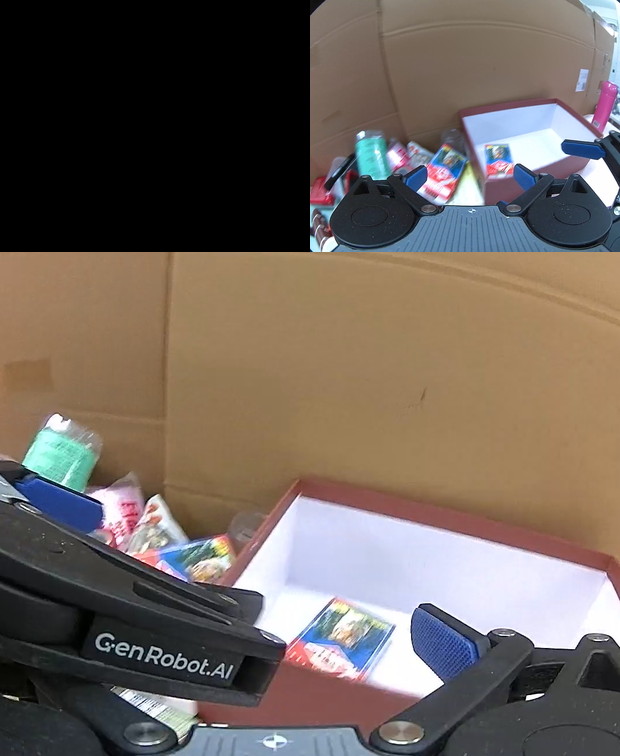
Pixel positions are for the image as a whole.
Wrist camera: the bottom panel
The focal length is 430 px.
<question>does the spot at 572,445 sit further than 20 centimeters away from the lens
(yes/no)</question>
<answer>yes</answer>
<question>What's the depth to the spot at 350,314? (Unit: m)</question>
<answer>approx. 0.267 meters</answer>
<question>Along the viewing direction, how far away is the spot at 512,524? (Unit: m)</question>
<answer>approx. 0.303 meters</answer>
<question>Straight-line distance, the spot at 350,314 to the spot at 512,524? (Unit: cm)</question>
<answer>approx. 19.1 centimeters</answer>
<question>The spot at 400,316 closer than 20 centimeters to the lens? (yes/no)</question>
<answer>no</answer>
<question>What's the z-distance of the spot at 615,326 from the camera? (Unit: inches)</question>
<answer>approx. 9.1 inches</answer>
